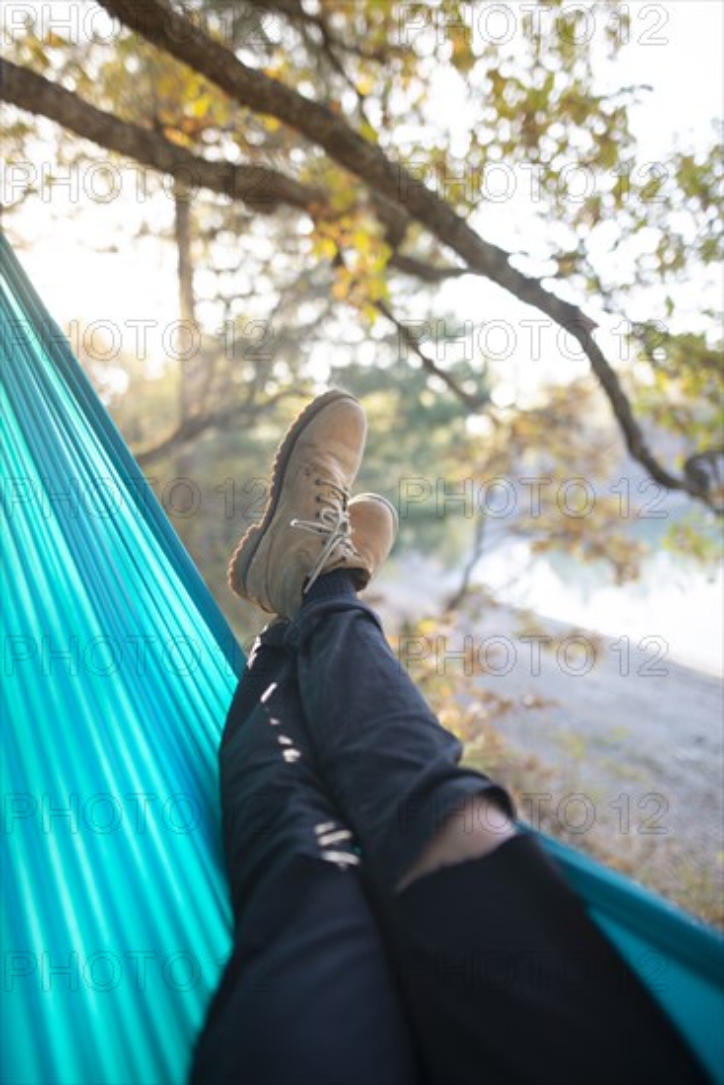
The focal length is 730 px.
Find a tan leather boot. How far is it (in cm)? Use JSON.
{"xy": [304, 507], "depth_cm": 82.0}
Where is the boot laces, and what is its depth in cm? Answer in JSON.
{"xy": [328, 527], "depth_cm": 79.4}
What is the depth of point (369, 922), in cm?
45.6
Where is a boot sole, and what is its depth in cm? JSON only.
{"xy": [275, 492], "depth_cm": 86.7}
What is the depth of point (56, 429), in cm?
78.5
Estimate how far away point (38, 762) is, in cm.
54.5
